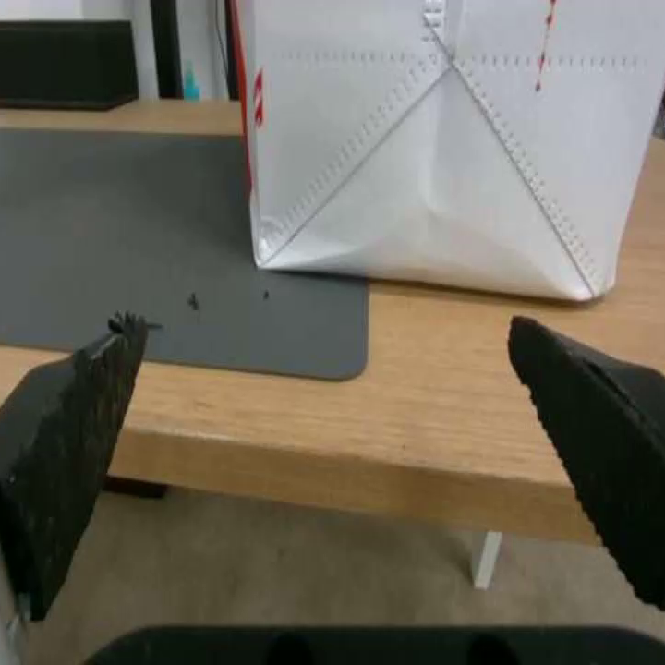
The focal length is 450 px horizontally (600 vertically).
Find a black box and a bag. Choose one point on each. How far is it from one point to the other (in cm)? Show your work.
Black box: at (41, 63), depth: about 69.0 cm
Bag: at (447, 141), depth: about 23.8 cm
Gap in the image plane: about 53.1 cm
Depth gap = 69.0 - 23.8 = 45.2 cm
Total distance = sqrt(gap in the image plane^2 + depth gap^2) = sqrt(53.1^2 + 45.2^2) = 69.7 cm
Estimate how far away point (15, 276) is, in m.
0.29
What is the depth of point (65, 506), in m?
0.09
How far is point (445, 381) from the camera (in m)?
0.22
